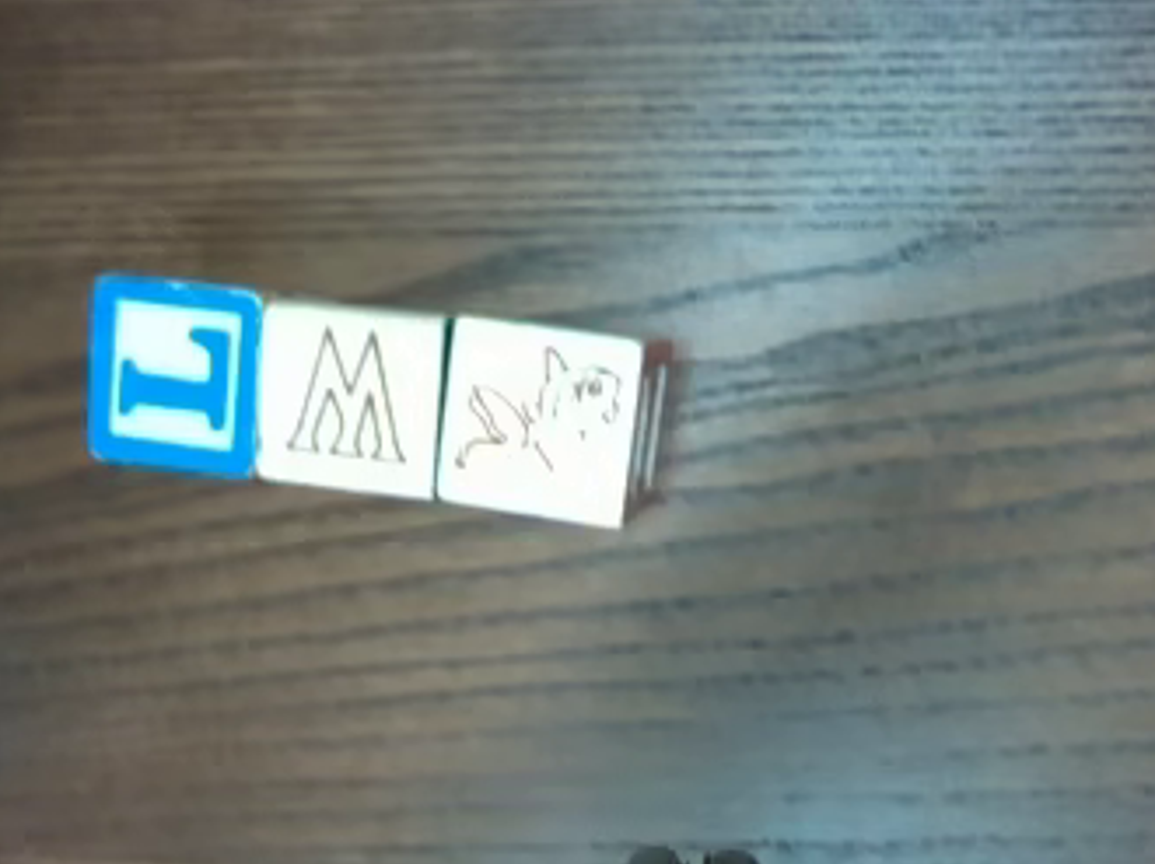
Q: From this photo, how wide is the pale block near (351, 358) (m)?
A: Something like 0.030 m.
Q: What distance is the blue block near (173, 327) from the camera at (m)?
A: 0.184 m from the camera.
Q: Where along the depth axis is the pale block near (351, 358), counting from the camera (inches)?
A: Its depth is about 7.1 in.
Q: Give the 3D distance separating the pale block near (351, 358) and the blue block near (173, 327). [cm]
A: Around 3.1 cm, point to point.
